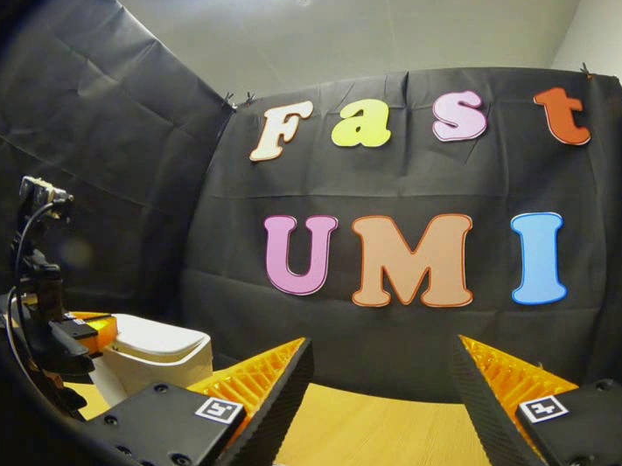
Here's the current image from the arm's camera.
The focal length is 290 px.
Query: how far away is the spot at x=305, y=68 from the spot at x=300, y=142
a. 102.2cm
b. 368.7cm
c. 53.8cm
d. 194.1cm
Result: d
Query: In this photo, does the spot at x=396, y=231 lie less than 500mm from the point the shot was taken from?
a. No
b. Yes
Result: a
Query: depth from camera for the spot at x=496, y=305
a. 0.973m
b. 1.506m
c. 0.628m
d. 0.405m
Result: c
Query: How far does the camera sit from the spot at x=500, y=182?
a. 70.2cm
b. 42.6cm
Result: a
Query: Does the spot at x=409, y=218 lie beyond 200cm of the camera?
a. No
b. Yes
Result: a
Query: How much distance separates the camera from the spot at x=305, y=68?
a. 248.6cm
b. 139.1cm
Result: a
